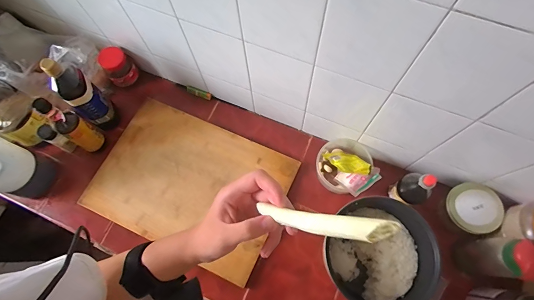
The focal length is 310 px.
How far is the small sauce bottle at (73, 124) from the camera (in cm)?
75.2
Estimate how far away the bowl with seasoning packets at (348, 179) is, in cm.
78.1
